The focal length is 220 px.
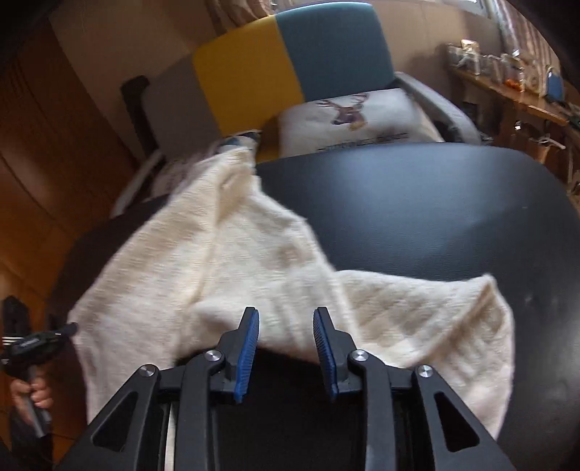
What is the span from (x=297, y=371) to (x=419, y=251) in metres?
0.169

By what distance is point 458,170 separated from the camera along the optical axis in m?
0.241

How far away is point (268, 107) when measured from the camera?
743 millimetres

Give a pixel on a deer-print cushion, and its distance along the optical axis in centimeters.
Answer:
[348,116], 55.3 centimeters

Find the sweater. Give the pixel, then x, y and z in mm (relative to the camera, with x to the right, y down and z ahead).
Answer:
[236,261], at (-58, 10, 257)

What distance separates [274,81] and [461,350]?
92.0 centimetres

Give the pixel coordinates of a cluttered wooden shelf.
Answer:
[506,90]

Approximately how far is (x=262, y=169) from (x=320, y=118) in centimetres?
36.2

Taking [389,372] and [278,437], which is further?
[278,437]

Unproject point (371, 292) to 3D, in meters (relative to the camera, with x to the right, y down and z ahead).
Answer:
(0.072, 0.033, 0.175)

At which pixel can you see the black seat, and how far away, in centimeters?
(417, 203), 23.6 centimeters

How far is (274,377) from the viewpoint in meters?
0.176

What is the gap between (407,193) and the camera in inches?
9.82

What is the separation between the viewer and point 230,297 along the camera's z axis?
21.8cm

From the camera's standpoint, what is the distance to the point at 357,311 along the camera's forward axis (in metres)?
0.174

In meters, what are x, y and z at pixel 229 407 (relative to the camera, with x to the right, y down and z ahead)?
(-0.053, 0.146, 0.168)

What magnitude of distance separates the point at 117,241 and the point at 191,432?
59.8 centimetres

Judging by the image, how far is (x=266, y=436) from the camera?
0.145 metres

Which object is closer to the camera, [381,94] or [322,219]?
[322,219]

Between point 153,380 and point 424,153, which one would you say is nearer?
point 153,380

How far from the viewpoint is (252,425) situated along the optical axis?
0.153m
